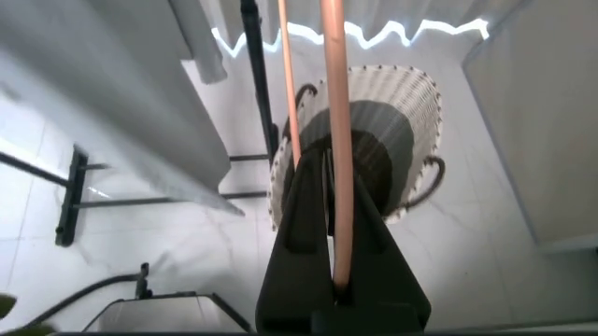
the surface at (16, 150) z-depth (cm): 111
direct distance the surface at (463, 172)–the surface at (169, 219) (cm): 111
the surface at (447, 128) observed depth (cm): 122
